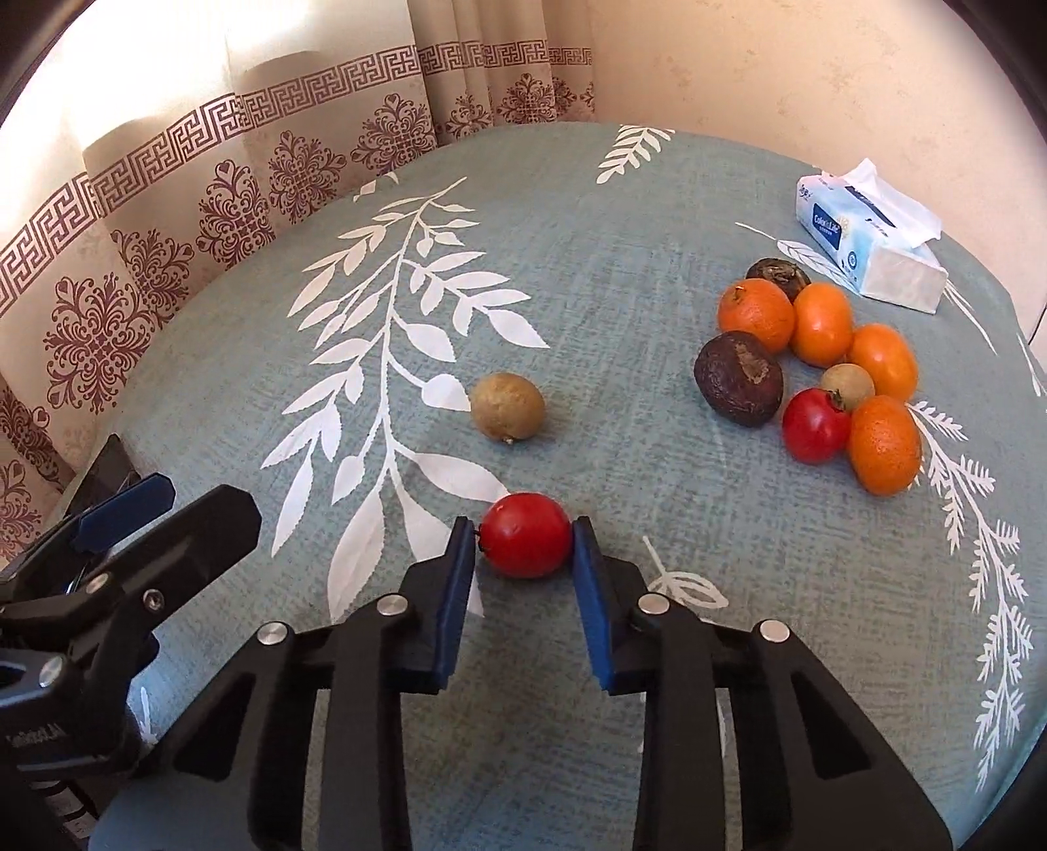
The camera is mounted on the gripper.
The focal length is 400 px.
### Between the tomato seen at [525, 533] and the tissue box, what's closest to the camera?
the tomato

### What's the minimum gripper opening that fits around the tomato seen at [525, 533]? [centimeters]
approx. 2.8 cm

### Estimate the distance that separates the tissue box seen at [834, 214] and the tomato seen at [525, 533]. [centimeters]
approx. 30.7 cm

